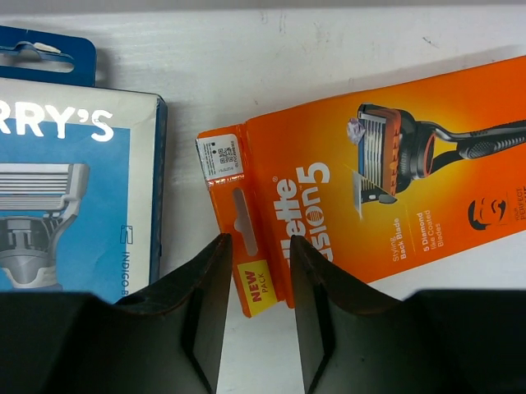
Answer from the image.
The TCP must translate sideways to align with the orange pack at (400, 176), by 7.6 cm to the right.
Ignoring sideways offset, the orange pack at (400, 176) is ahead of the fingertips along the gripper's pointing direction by 3.5 cm.
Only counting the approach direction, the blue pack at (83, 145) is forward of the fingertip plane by 1.9 cm.
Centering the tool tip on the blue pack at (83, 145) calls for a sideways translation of 7.1 cm to the left.
